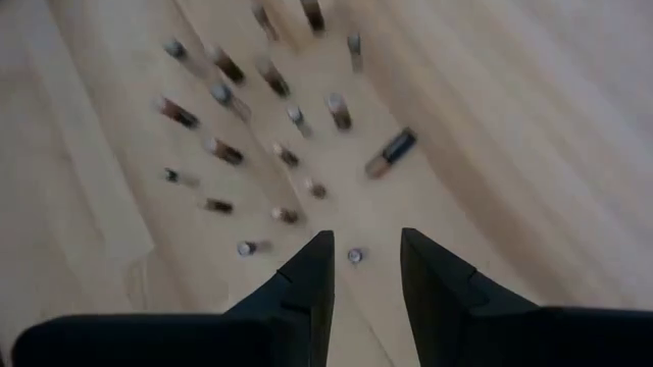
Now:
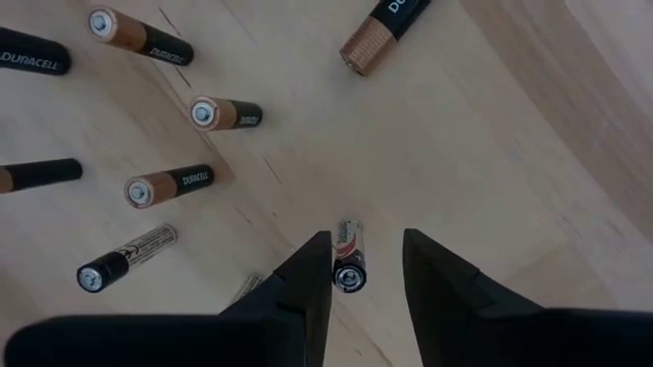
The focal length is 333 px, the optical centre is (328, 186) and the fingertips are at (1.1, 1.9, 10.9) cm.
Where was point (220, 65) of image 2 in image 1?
[310, 167]
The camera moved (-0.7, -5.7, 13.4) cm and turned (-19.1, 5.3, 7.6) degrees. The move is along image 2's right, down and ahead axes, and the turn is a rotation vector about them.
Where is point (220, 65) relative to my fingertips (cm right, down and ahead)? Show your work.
Match in image 1: (310, 167)
Lens distortion: small
Without the rotation = (310, 167) rotated by (19.1, -5.3, -7.6) degrees = (266, 54)
Disparity in x = 266 - 220 = 46 px
Pixels from centre = 266 - 328 = -62 px
Depth = (focal length × move right - pixels from centre × move ahead) / disparity = (333 × (-0.7) - (-62) × 13.4) / 46 = (-233.1 - (-830.8)) / 46 = 597.7 / 46 = 13.0 cm
Right of the camera = (x - centre x) × depth / focal length = (220 - 328) × 13.0 / 333 = -4.2 cm
Down from the camera = (y - centre y) × depth / focal length = (65 - 186) × 13.0 / 333 = -4.7 cm
Offset = (right, down, depth) - fingertips = (-4.2, -4.7, 13.0) - (1.1, 1.9, 10.9) = (-5.3, -6.6, 2.1) cm
Would the fingertips close on that exact spot? no
